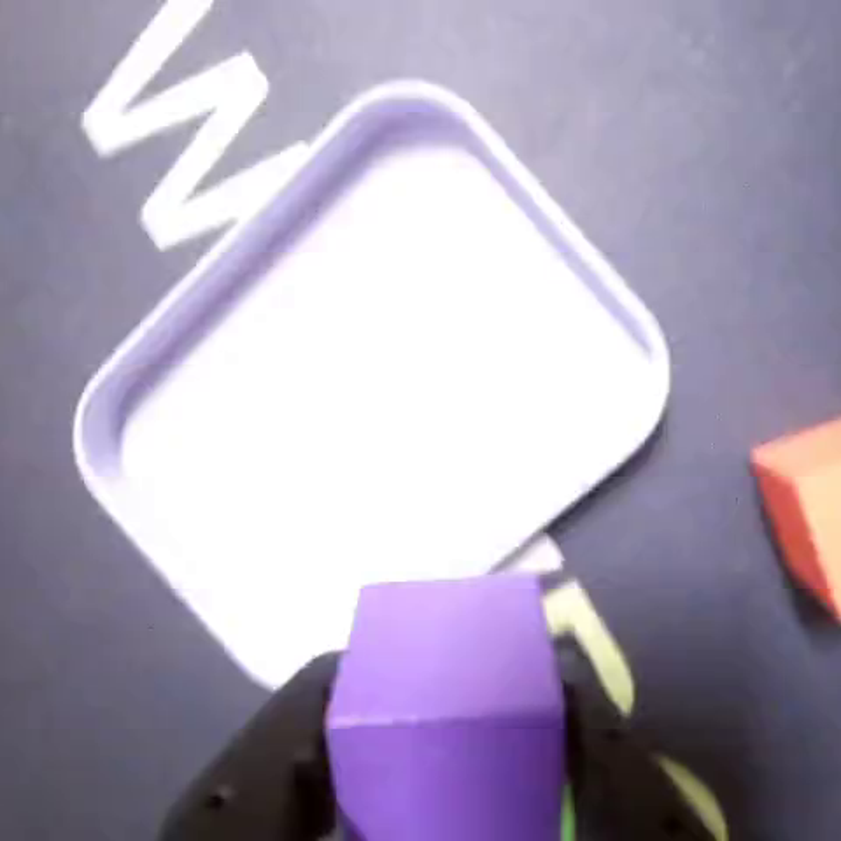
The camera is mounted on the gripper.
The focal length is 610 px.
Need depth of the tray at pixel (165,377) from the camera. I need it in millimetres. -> Approx. 142 mm.
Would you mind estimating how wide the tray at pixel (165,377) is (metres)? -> Approx. 0.114 m.
